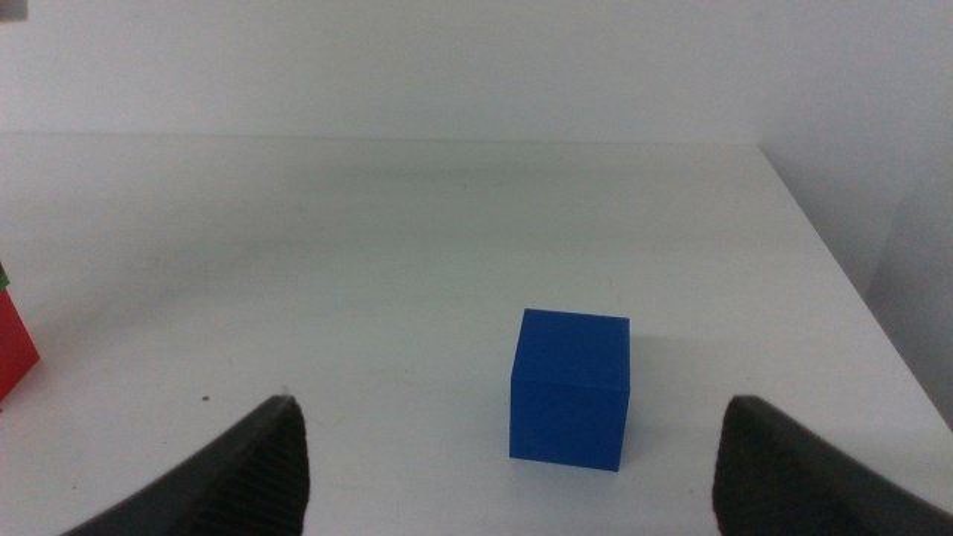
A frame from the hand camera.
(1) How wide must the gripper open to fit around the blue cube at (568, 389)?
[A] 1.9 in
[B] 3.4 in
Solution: A
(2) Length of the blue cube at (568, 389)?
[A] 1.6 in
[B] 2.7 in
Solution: B
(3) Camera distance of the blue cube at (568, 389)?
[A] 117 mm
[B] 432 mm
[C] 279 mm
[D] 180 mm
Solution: C
